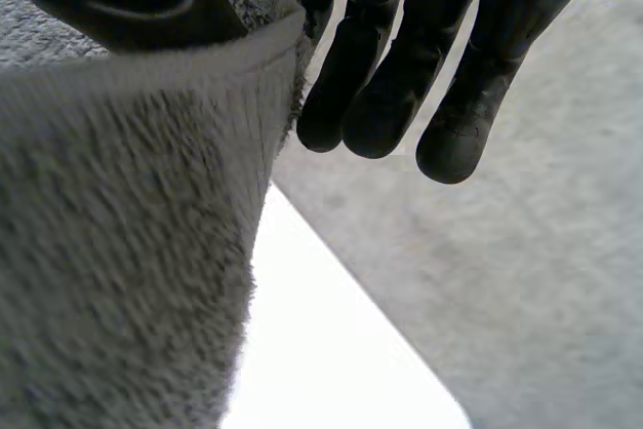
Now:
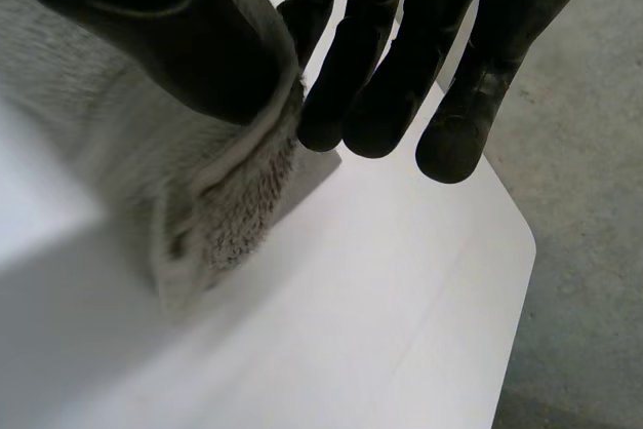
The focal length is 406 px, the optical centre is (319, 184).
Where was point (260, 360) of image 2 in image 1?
out of view
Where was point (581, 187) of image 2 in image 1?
[500, 363]
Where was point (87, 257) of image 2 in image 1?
out of view
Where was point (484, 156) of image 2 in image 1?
[404, 338]
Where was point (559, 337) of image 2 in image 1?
out of view
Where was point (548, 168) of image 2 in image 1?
[465, 347]
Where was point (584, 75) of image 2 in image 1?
[474, 260]
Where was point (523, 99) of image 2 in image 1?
[428, 282]
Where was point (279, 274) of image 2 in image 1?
out of view
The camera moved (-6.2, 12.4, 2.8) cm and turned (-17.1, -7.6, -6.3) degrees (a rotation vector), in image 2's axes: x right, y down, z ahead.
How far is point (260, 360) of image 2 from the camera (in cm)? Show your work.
Match in image 1: out of view, so can't triangulate
Depth ≈ 26.3 cm
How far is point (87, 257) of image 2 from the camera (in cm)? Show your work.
Match in image 1: out of view, so can't triangulate
Depth ≈ 21.8 cm
